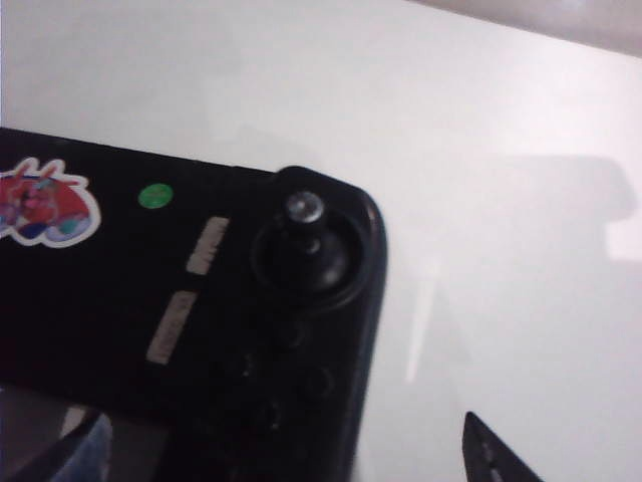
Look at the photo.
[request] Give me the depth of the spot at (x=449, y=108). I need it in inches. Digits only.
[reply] 7
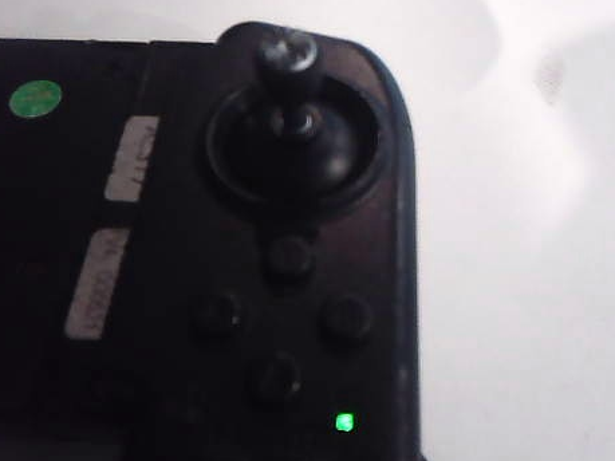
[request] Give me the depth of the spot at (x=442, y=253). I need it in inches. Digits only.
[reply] 6
